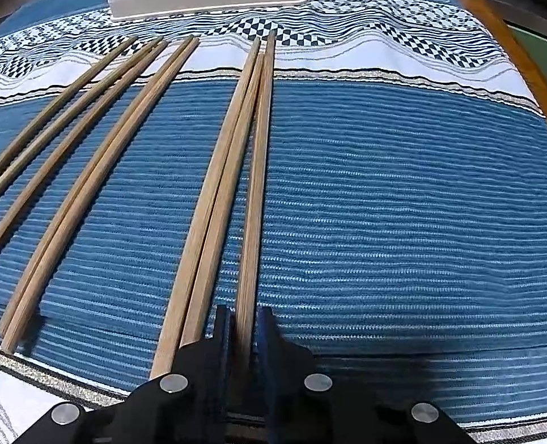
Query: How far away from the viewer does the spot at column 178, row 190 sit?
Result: The camera is separated from the spot at column 178, row 190 by 16.2 centimetres.
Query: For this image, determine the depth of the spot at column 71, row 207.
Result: The distance from the camera to the spot at column 71, row 207 is 15.1 centimetres.
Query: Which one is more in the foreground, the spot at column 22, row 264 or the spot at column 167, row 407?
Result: Between the spot at column 22, row 264 and the spot at column 167, row 407, the lens is nearest to the spot at column 167, row 407.
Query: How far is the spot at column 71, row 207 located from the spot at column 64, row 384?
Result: A string stretched from the spot at column 71, row 207 to the spot at column 64, row 384 would measure 8.5 centimetres.
